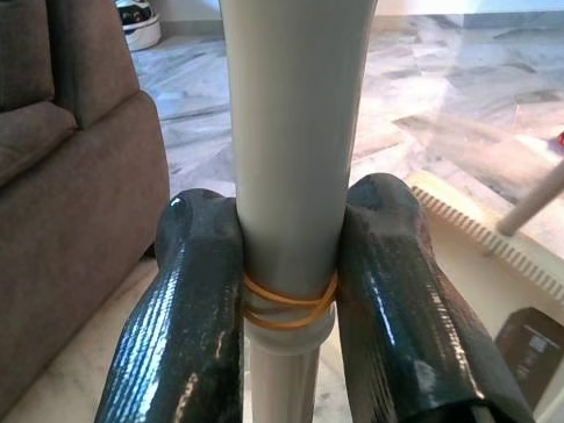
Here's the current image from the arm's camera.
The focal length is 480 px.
Work out whether the surface at (422, 176) or the surface at (198, 200) is the more distant one.
a. the surface at (198, 200)
b. the surface at (422, 176)
=> b. the surface at (422, 176)
I want to know how far the surface at (213, 231) is from the surface at (9, 34).
a. 86.5 cm
b. 54.1 cm
c. 21.2 cm
d. 33.8 cm
=> a. 86.5 cm
Who's closer to the camera, the surface at (213, 231) or the surface at (502, 172)?
a. the surface at (502, 172)
b. the surface at (213, 231)
=> b. the surface at (213, 231)
how far apart the surface at (102, 239) and the surface at (422, 176)
a. 149.4 cm
b. 326.8 cm
c. 68.3 cm
=> c. 68.3 cm
Estimate the distance between the camera and the surface at (102, 239).
a. 93.5 cm
b. 19.8 cm
c. 43.0 cm
=> a. 93.5 cm
